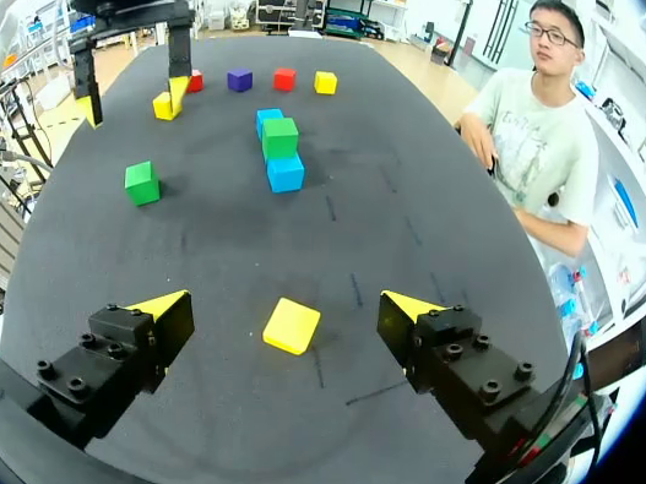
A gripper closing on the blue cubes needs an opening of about 34 millimetres.
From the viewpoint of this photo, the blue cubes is 249 millimetres away.
